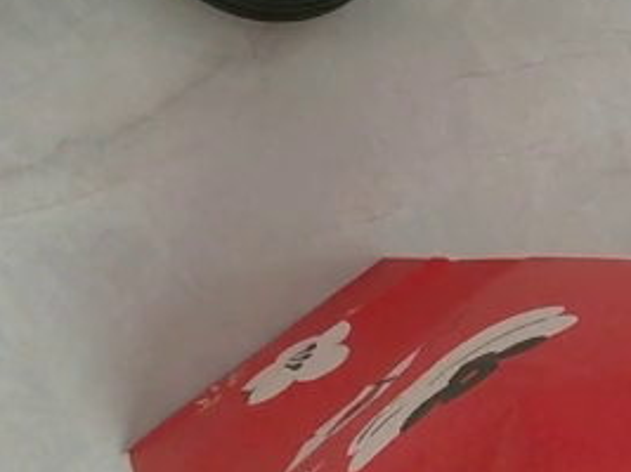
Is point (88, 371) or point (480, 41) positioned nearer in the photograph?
point (88, 371)

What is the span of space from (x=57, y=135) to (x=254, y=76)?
6.7 centimetres

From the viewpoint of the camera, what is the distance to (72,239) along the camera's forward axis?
1.039 ft

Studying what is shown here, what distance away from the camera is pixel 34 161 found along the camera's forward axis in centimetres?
31.5

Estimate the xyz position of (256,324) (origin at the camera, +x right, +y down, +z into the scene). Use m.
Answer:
(-0.019, 0.030, 0.328)

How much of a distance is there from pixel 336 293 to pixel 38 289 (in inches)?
3.78

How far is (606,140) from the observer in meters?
0.359

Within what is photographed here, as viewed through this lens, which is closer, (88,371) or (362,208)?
(88,371)

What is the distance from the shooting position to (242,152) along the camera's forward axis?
1.079ft

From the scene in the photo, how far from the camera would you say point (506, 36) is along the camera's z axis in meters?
0.351

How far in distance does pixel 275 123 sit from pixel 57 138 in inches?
2.78

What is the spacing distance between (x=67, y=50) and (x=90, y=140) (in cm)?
3.0

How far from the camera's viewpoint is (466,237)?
0.345m

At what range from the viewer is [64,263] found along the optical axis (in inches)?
12.45

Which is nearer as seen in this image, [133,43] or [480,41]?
[133,43]

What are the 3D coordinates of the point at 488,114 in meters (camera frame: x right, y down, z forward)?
(0.066, -0.047, 0.349)

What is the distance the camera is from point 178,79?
325 millimetres

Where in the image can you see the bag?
(556, 400)
